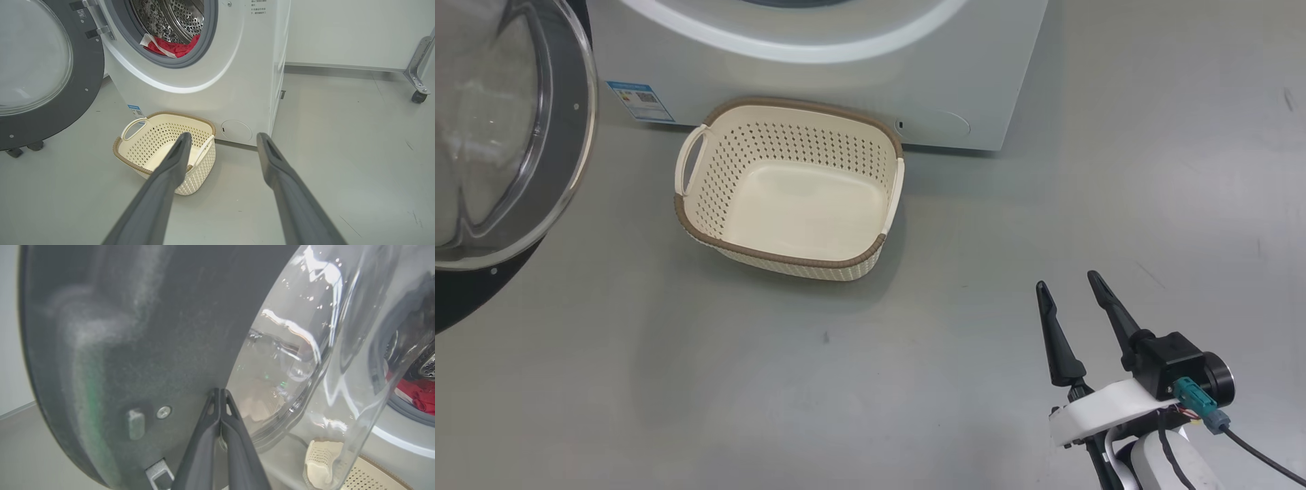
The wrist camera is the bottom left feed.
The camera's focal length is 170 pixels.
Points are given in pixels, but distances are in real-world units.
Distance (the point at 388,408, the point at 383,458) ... 5.7 inches
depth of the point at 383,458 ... 16.6 inches
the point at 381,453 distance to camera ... 16.6 inches
